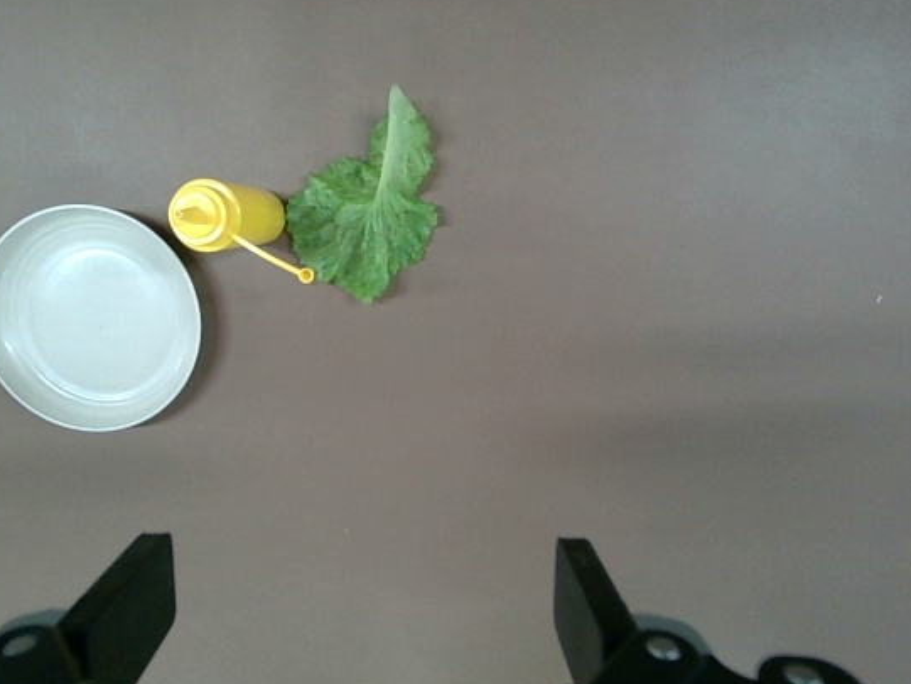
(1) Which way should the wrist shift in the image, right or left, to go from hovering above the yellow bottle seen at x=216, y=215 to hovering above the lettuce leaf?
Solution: Right
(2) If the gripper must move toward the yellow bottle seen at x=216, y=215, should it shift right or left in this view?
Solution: Left
